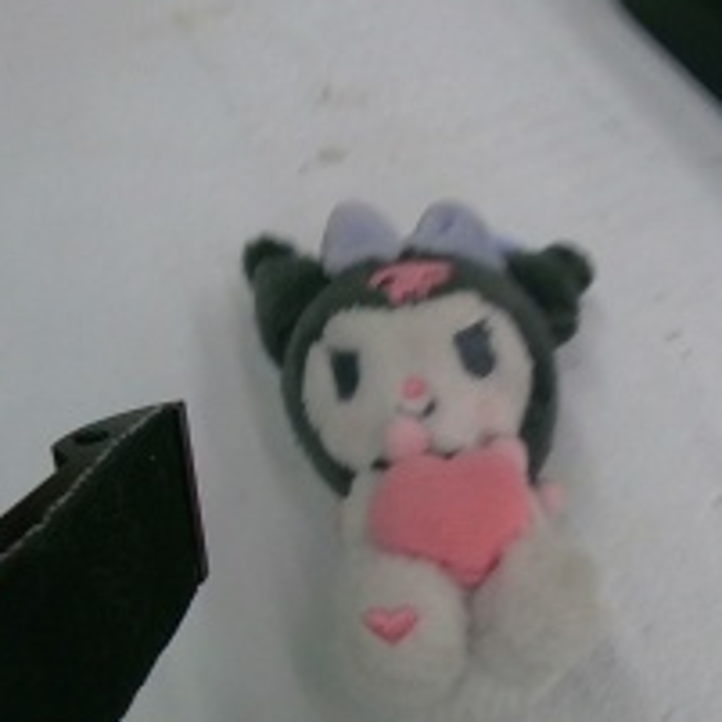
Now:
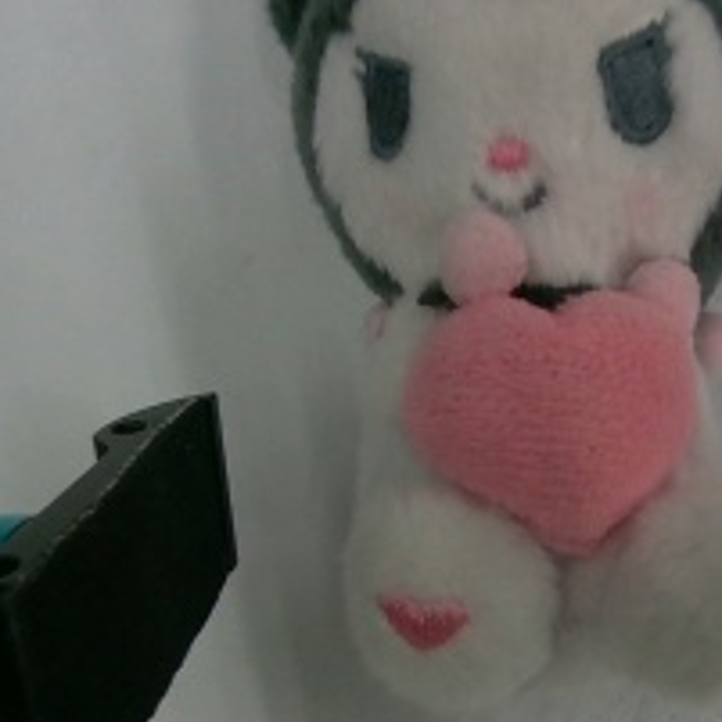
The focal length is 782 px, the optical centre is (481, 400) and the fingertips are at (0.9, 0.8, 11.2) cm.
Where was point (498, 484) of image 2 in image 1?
[427, 542]
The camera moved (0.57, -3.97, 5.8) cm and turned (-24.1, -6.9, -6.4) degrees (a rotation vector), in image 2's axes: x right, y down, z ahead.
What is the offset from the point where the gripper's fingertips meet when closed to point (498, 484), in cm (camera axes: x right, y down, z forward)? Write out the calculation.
In image 1: (427, 542)
Lens distortion: small
Without the rotation = (427, 542) rotated by (24.1, 6.9, 6.4) degrees = (526, 206)
Disparity in y = 206 - 484 = -278 px
Pixels from centre = 206 - 400 = -194 px
Depth = (focal length * move down - pixels from centre * move ahead) / disparity = (782 * (-3.97) - (-194) * 5.8) / (-278) = (-3104.54 - (-1125.2)) / (-278) = -1979.34 / (-278) = 7.1 cm
Right of the camera = (x - centre x) * depth / focal length = (498 - 481) * 7.1 / 782 = 0.2 cm
Down from the camera = (y - centre y) * depth / focal length = (484 - 400) * 7.1 / 782 = 0.8 cm
From the fingertips = (right, down, depth) - fingertips = (0.2, 0.8, 7.1) - (0.9, 0.8, 11.2) = (-0.7, 0.0, -4.1) cm
Would the fingertips close on that exact spot? maybe
